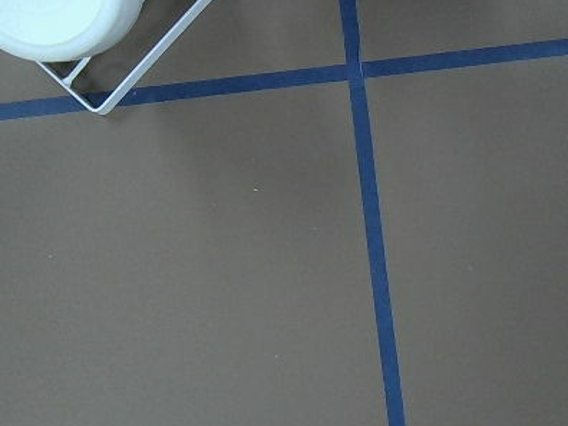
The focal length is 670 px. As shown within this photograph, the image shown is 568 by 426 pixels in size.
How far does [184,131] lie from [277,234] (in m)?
0.083

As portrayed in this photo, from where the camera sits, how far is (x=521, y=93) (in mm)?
391

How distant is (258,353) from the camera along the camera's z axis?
1.310ft

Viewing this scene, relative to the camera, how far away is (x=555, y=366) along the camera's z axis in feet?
1.288

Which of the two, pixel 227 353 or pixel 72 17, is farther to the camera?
pixel 227 353

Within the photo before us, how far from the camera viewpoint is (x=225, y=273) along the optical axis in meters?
0.399

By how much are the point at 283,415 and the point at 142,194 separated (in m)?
0.155

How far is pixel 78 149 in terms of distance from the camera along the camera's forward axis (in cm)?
40.2

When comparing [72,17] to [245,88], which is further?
[245,88]

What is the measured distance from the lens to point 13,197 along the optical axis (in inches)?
15.89

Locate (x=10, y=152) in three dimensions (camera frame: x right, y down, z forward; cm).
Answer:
(-16.1, -3.6, 40.3)

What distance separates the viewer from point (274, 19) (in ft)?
1.298

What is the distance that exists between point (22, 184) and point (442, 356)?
0.883ft

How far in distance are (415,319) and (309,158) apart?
0.376ft

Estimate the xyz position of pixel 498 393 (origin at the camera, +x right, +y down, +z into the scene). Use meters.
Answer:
(0.128, 0.108, 0.394)

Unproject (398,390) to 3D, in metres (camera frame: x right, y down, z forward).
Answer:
(0.068, 0.106, 0.397)

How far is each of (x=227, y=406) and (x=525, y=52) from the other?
0.276 m

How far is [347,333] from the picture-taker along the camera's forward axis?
0.397 metres

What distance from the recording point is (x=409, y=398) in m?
0.396

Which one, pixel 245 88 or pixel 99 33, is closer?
pixel 99 33

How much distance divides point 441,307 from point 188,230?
0.157m
